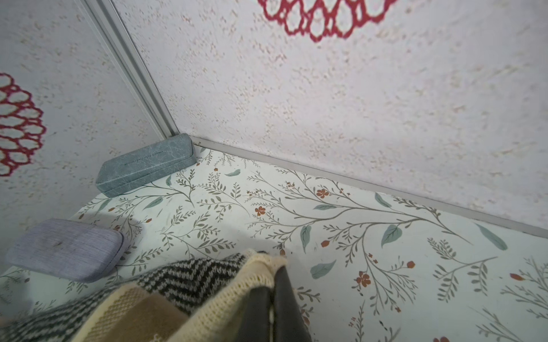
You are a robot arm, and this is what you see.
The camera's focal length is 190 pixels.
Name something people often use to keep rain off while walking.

An umbrella

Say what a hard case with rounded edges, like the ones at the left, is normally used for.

It is normally used to store and protect small items.

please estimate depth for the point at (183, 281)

18.7 cm

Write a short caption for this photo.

Cases and fabric on a floral surface

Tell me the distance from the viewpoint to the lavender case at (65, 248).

23.6 cm

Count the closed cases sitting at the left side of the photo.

Two

